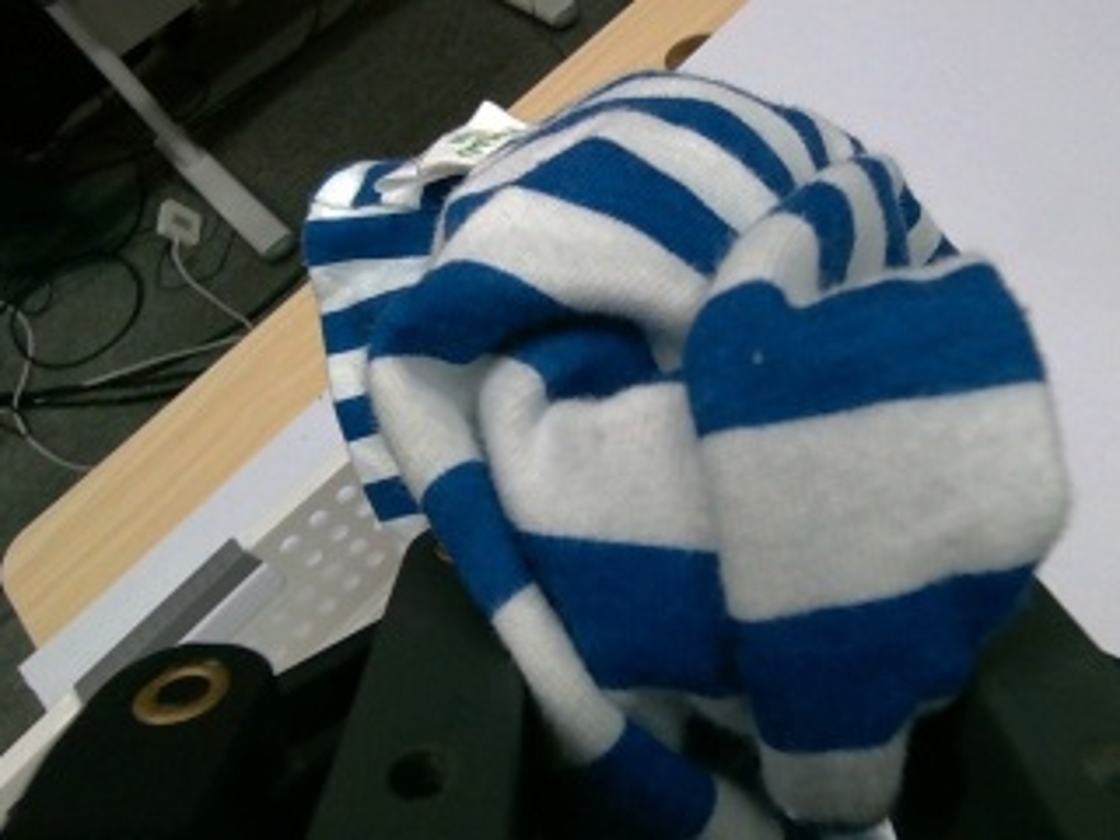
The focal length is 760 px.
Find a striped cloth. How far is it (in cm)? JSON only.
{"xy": [754, 425], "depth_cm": 5.5}
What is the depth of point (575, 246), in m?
0.07
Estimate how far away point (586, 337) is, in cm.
6.8
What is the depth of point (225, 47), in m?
1.76
